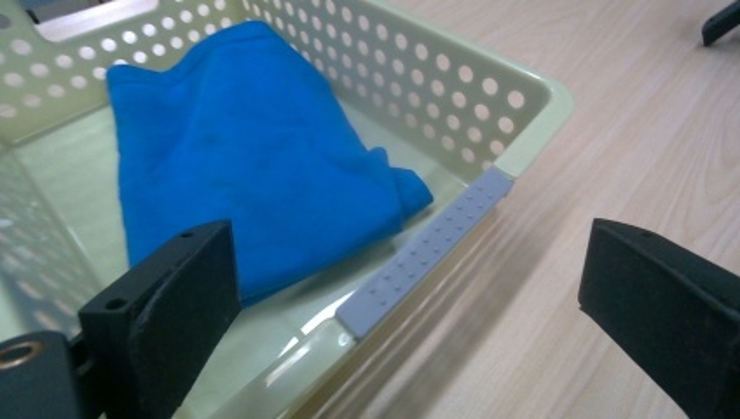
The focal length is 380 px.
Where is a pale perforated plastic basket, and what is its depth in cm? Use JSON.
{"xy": [463, 114], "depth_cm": 21.2}
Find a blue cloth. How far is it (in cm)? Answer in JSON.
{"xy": [243, 151], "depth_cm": 22.3}
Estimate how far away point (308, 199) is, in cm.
20.6
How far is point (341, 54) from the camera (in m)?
0.259
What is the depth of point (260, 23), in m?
0.287
